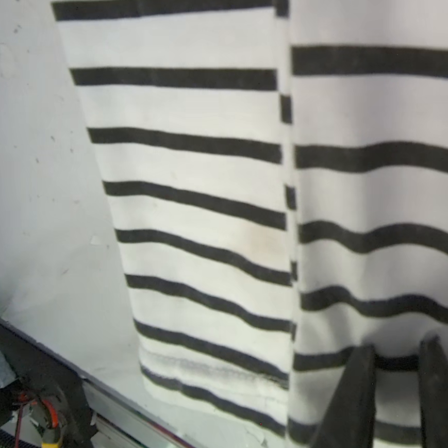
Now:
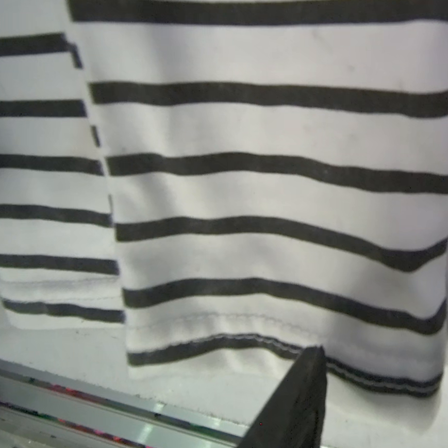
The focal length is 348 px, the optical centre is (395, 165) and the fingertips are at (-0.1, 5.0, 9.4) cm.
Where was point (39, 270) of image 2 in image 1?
[179, 347]
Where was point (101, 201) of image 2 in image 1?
[250, 298]
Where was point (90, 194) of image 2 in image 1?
[240, 289]
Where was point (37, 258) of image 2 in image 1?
[179, 335]
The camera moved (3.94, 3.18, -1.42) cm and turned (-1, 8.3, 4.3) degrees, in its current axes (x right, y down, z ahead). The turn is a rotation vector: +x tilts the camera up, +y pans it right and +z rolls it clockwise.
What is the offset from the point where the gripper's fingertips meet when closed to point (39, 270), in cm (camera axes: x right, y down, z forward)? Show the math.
Match in image 1: (179, 347)
Lens distortion: small
With the camera's turn undone = (179, 347) rotated by (1, -8.3, -4.3) degrees = (121, 377)
Shift in y = 377 - 270 = 107 px
Pixels from centre = 377 - 165 = 212 px
Depth = (focal length × move down - pixels from centre × move ahead) / shift = (348 × 3.18 - 212 × (-1.42)) / 107 = (1106.64 - (-301.04)) / 107 = 1407.68 / 107 = 13.2 cm
Right of the camera ≈ -13.6 cm
Down from the camera ≈ 3.8 cm
From the fingertips = (right, down, depth) - fingertips = (-13.6, 3.8, 13.2) - (-0.1, 5.0, 9.4) = (-13.5, -1.2, 3.8) cm
Would the fingertips close on that exact spot? no
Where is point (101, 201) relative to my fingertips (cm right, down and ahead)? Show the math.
Match in image 1: (250, 298)
Lens distortion: small
With the camera's turn undone = (250, 298) rotated by (1, -8.3, -4.3) degrees = (199, 314)
Shift in y = 314 - 201 = 113 px
Pixels from centre = 314 - 165 = 149 px
Depth = (focal length × move down - pixels from centre × move ahead) / shift = (348 × 3.18 - 149 × (-1.42)) / 113 = (1106.64 - (-211.58)) / 113 = 1318.22 / 113 = 11.7 cm
Right of the camera = (x - centre x) × depth / focal length = (101 - 395) × 11.7 / 348 = -9.9 cm
Down from the camera = (y - centre y) × depth / focal length = (201 - 165) × 11.7 / 348 = 1.2 cm
From the fingertips = (right, down, depth) - fingertips = (-9.9, 1.2, 11.7) - (-0.1, 5.0, 9.4) = (-9.8, -3.8, 2.3) cm
Would the fingertips close on that exact spot? no
